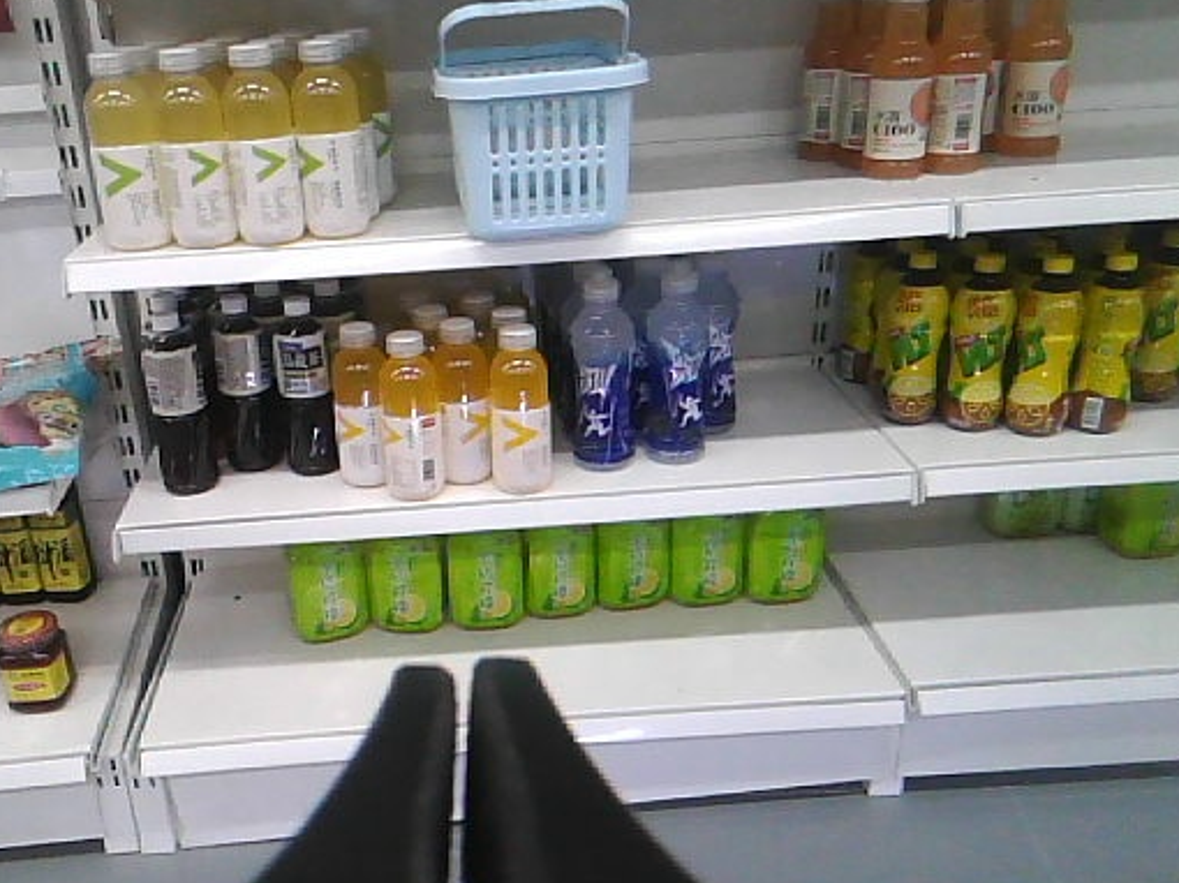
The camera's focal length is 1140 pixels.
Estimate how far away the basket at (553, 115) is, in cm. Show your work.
True size ≈ 16.4 cm
Endpoints: (452, 125), (630, 109)
Size in pixels = √((630 − 452)² + (125 − 109)²) = 179 px
Distance = focal length × true size ÷ size in pixels = 1140 × 16.4 ÷ 179 = 104.4 cm
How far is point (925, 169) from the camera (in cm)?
125.5
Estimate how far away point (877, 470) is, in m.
1.276
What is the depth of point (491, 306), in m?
1.300
